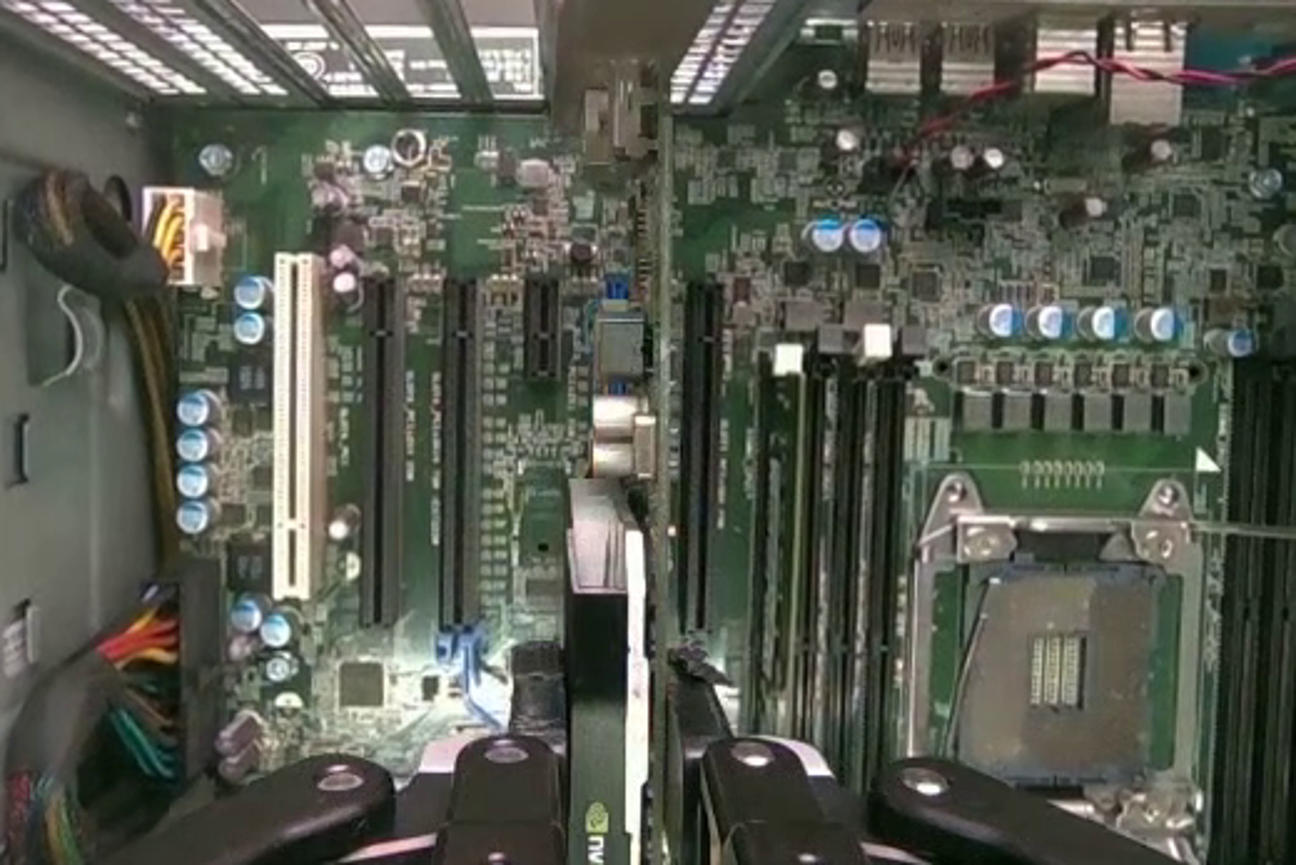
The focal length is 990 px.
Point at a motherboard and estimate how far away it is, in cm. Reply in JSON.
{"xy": [963, 352], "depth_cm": 25.3}
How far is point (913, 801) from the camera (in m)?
0.096
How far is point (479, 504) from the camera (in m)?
0.255
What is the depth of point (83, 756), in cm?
19.7
